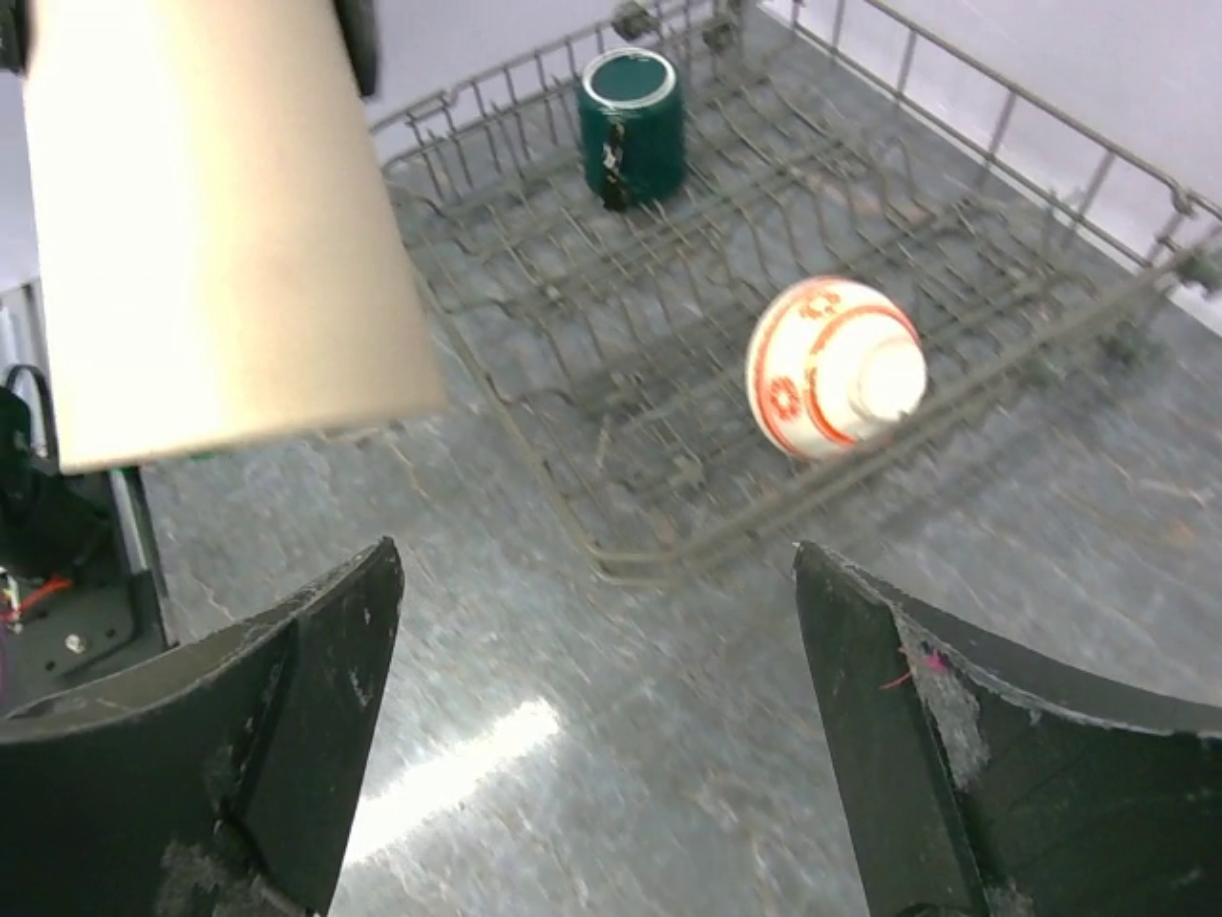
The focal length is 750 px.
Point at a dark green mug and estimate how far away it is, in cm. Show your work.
Position in the image: (631, 94)
Edge pixels: (625, 48), (640, 204)
Span in pixels = sqrt((640 - 625)^2 + (204 - 48)^2) = 157 px
Real span ≈ 11.7 cm
Depth = focal length * real span / span in pixels = 750 * 11.7 / 157 = 55.9 cm
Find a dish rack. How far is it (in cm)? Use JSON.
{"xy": [600, 325], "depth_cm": 57.3}
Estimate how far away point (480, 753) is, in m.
0.423
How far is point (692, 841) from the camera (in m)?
0.387
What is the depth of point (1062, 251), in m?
0.550
